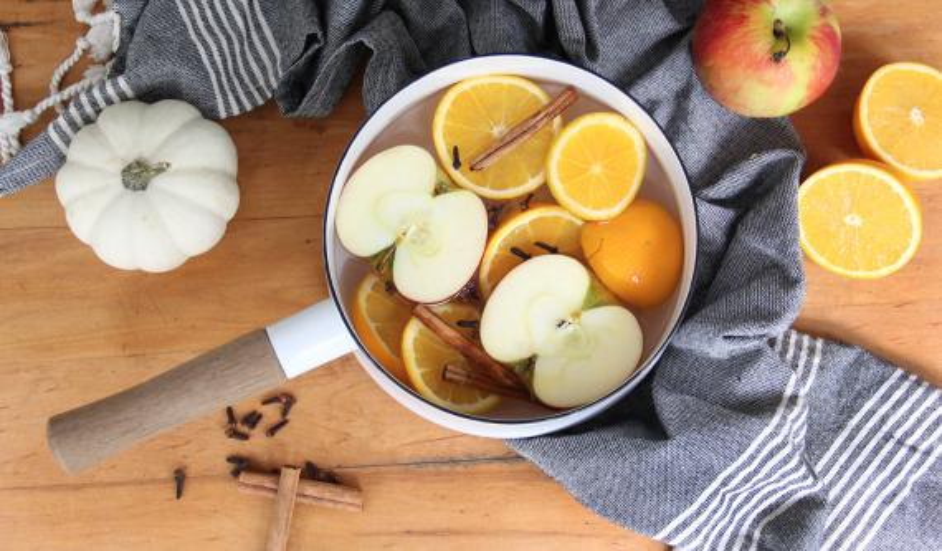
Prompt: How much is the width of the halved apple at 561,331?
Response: ~8.4 centimetres

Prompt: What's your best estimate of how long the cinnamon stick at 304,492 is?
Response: ~7.2 centimetres

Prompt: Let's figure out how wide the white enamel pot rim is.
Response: ~20.0 centimetres

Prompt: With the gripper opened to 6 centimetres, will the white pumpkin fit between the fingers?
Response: no

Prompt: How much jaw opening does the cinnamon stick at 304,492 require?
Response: ~1.2 centimetres

